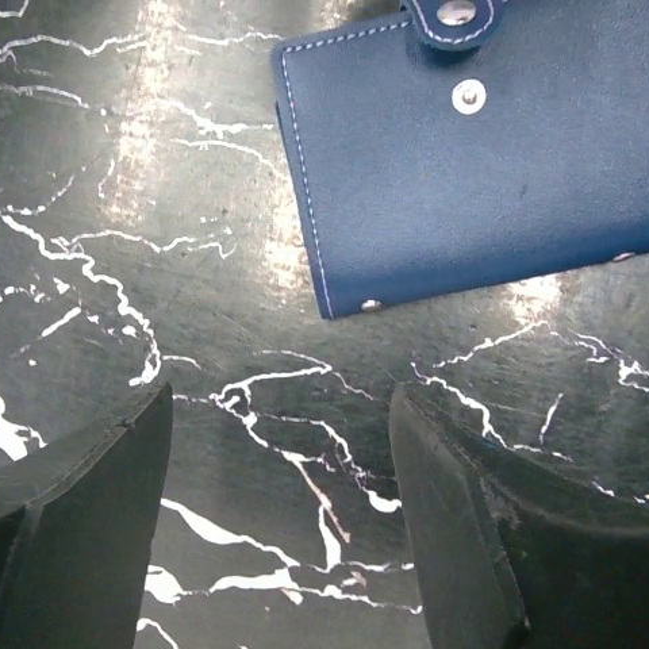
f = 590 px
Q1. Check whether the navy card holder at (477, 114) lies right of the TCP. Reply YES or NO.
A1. YES

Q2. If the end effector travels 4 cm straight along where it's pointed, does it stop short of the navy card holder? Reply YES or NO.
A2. YES

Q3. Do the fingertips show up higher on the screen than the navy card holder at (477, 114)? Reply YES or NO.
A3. NO

